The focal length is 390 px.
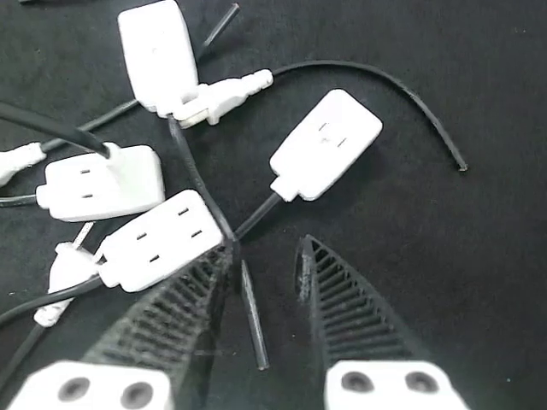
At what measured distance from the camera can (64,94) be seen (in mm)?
211

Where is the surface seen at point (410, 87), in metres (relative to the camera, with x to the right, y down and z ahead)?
(0.074, -0.059, 0.205)

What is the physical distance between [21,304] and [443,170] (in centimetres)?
21.9

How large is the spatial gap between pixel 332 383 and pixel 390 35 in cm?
19.0

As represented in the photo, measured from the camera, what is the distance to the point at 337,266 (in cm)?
12.0

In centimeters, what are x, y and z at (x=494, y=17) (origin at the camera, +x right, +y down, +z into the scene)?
(12.2, -9.8, 21.0)

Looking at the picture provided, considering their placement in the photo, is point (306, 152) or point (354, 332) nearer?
point (354, 332)

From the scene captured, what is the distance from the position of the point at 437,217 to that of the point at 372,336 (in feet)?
0.381

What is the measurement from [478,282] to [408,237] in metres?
0.038

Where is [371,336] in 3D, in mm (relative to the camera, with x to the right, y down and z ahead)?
(25, 33, 94)

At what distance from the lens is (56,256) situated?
19.4 centimetres

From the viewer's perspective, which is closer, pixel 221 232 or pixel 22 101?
pixel 221 232

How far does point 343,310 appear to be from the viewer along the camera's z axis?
102 mm

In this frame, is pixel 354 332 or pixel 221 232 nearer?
pixel 354 332

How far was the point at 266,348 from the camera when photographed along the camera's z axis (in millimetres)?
184

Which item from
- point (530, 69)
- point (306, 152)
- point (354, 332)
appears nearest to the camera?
point (354, 332)

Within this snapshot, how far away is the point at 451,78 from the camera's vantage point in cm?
20.5

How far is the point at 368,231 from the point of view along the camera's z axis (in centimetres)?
19.2

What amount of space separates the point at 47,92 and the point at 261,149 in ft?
0.396

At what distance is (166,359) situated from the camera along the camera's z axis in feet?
0.270

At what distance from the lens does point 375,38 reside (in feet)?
0.690

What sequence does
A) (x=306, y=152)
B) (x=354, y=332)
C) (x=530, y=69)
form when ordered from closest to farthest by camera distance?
(x=354, y=332) → (x=306, y=152) → (x=530, y=69)

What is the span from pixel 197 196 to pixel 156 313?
0.297 feet
